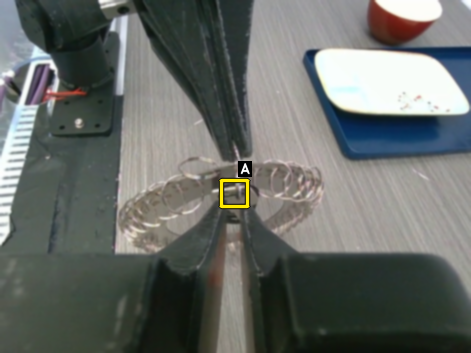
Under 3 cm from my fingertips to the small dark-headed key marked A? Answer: Yep
